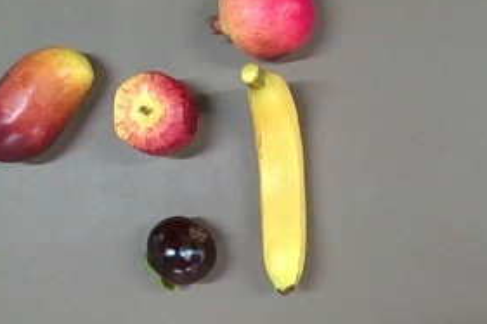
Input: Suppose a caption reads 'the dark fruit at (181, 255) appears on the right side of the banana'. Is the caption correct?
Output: No.
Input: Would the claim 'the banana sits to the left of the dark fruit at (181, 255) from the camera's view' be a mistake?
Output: Yes.
